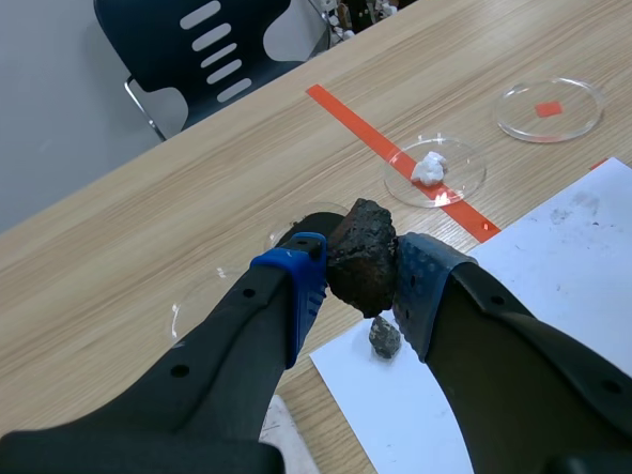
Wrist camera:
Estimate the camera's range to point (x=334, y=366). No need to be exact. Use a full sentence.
From the viewpoint of this photo, point (x=334, y=366) is 302 millimetres away.
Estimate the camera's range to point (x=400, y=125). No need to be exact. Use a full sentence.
From the viewpoint of this photo, point (x=400, y=125) is 452 millimetres away.
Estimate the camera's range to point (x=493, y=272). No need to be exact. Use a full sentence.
From the viewpoint of this photo, point (x=493, y=272) is 316 millimetres away.
